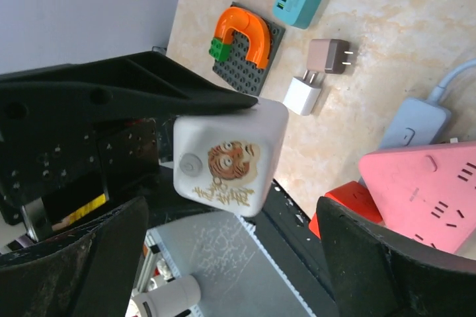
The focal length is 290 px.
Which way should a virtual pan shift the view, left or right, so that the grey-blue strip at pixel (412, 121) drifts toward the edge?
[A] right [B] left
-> B
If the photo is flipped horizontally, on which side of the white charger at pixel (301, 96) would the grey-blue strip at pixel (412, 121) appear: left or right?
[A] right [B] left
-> B
